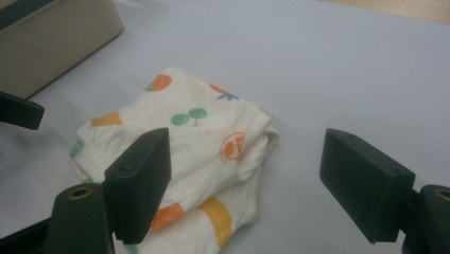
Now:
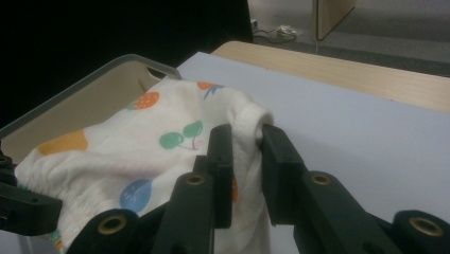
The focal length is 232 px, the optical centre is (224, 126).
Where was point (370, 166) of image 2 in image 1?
[288, 53]
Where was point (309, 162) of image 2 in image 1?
[231, 53]
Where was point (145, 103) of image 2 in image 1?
moved
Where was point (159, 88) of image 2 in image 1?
moved
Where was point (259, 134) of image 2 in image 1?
moved
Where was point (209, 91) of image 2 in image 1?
moved
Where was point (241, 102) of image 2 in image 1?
moved
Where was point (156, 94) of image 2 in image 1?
moved
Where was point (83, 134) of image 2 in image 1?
moved
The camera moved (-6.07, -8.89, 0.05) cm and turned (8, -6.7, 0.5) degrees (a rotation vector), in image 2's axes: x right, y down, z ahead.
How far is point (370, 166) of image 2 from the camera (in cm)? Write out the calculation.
In image 1: (288, 53)
Lens distortion: small
Without the rotation = (288, 53) rotated by (-8, 6.7, -0.5) degrees = (315, 85)
Shift in y = 85 - 166 = -81 px
Pixels from centre = 85 - 126 = -41 px
Depth = (focal length · move down - pixels from centre · move ahead) / shift = (232 · (-8.89) - (-41) · 0.05) / (-81) = (-2062.48 - (-2.05)) / (-81) = -2060.43 / (-81) = 25.4 cm
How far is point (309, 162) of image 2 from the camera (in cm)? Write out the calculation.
In image 1: (231, 53)
Lens distortion: small
Without the rotation = (231, 53) rotated by (-8, 6.7, -0.5) degrees = (257, 87)
Shift in y = 87 - 162 = -75 px
Pixels from centre = 87 - 126 = -39 px
Depth = (focal length · move down - pixels from centre · move ahead) / shift = (232 · (-8.89) - (-39) · 0.05) / (-75) = (-2062.48 - (-1.95)) / (-75) = -2060.53 / (-75) = 27.5 cm
